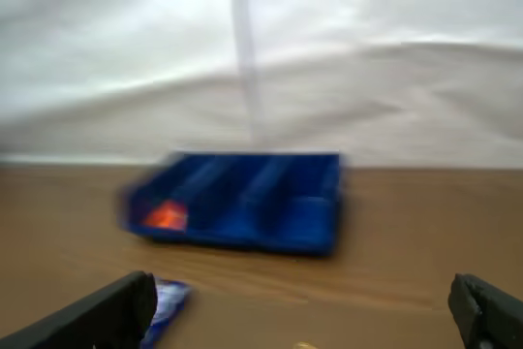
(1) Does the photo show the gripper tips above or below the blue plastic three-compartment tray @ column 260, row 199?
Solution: Below
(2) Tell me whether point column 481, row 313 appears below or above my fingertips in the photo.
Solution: Below
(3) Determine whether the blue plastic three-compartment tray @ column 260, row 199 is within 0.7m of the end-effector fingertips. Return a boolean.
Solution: True
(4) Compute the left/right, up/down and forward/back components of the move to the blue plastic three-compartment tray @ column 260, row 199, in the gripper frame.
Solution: Left 0.063m, down 0.138m, forward 0.262m
